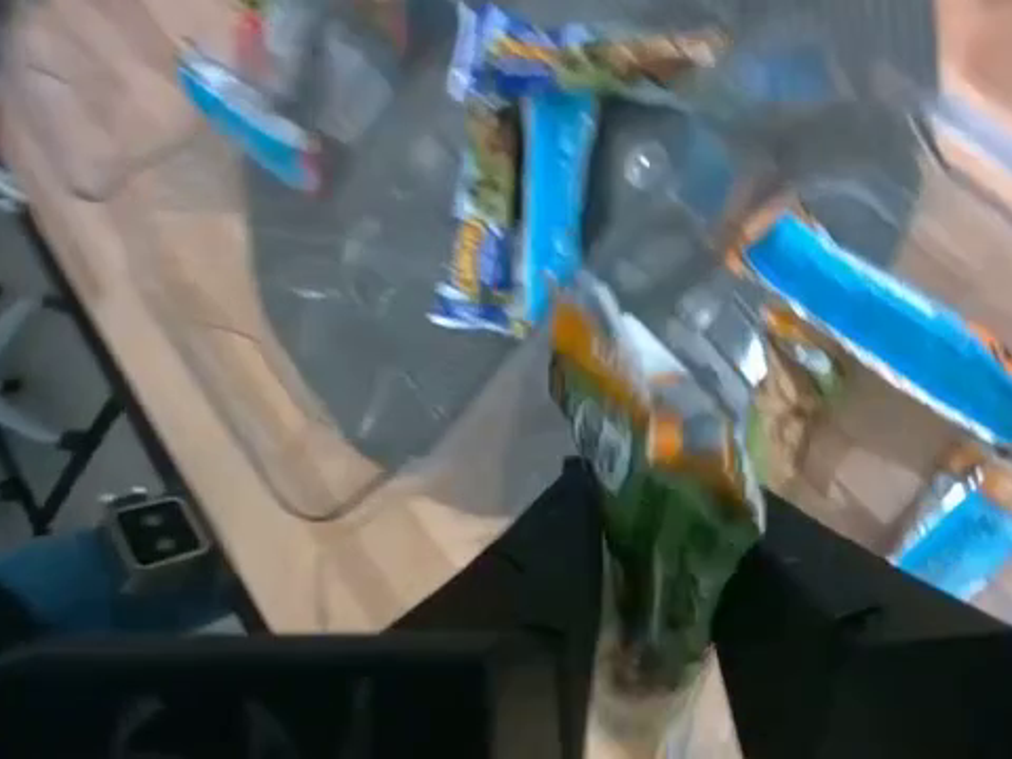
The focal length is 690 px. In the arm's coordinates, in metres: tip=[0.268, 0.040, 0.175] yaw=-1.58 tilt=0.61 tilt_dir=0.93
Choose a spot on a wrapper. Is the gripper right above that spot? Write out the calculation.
Wrapper: at (660, 570)
Spot straight below the gripper: (848, 416)
Gap right in the picture ~ 0.010 m (measured in the arm's xy plane; from this camera angle, the point appears left of the landing spot)
Gap up in the picture ~ -0.005 m
Picture right, in the arm's axes = (cos(yaw), sin(yaw)) = (cos(-1.58), sin(-1.58)) = (-0.009, -1.000)
Picture up, in the arm's axes = (-sin(yaw), cos(yaw)) = (1.000, -0.009)
Move = gap right * picture right + gap up * picture up = 0.010 * (-0.009, -1.000) + (-0.005) * (1.000, -0.009) = (-0.005, -0.010) m
Target = tip + move = (0.268, 0.040) + (-0.005, -0.010) = (0.263, 0.030) m
Length of the move = sqrt((-0.005)**2 + (-0.010)**2) = 0.011 m
Lined up (within 0.02 m)? 0.011 < 0.02, so yes
